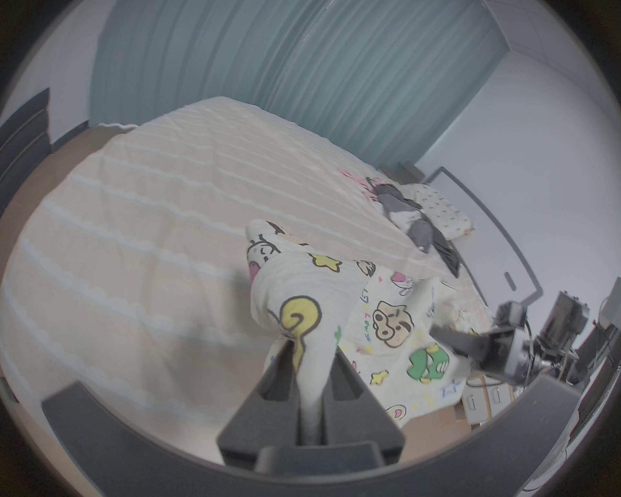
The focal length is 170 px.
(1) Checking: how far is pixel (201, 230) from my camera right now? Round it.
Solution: about 21 centimetres
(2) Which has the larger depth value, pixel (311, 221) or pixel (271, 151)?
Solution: pixel (271, 151)
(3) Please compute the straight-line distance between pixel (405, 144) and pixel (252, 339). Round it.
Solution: about 211 centimetres
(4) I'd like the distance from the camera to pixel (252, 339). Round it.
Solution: about 16 centimetres
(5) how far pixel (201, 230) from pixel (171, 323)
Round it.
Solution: about 13 centimetres
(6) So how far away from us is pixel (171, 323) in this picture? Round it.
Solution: about 13 centimetres
